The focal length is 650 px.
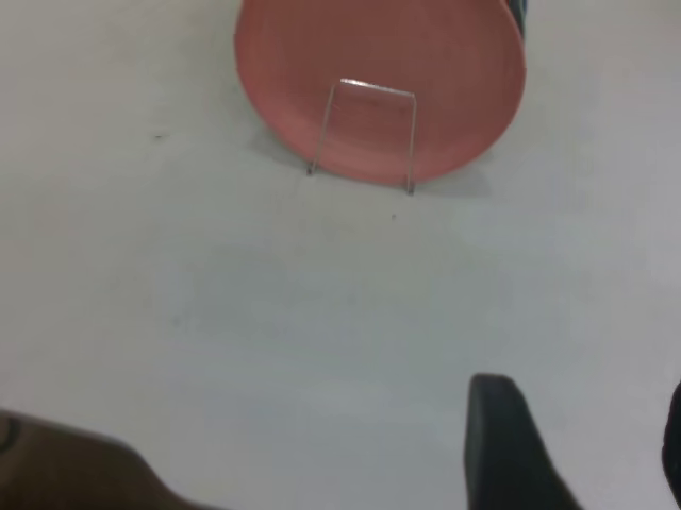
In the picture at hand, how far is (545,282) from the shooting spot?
495mm

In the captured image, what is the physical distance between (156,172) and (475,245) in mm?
260

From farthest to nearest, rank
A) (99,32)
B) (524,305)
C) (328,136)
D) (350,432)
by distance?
1. (99,32)
2. (328,136)
3. (524,305)
4. (350,432)

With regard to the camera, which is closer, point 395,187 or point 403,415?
point 403,415

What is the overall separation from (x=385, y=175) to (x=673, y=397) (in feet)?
0.873

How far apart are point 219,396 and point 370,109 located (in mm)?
257

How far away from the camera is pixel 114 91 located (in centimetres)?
56.4

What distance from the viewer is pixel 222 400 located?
0.431 meters

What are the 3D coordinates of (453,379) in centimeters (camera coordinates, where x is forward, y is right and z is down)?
(44.9, 8.2, 8.3)

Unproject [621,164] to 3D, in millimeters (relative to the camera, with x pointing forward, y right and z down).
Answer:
(560, 246, -83)

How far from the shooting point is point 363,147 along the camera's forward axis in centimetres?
53.7

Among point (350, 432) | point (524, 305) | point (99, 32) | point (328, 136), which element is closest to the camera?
point (350, 432)

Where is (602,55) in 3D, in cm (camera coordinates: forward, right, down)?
(62.8, 25.8, -19.7)

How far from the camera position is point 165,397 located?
1.410 ft

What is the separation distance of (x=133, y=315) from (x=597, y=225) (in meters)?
0.366

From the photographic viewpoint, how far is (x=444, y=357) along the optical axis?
45.7cm

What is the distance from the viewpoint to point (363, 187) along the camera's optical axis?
0.529 metres

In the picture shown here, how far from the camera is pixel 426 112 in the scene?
517 millimetres

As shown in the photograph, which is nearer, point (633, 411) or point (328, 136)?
point (633, 411)

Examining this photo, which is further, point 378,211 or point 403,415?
point 378,211

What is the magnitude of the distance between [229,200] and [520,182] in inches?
9.50

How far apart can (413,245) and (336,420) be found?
0.496 feet

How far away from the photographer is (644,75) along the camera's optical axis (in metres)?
0.617
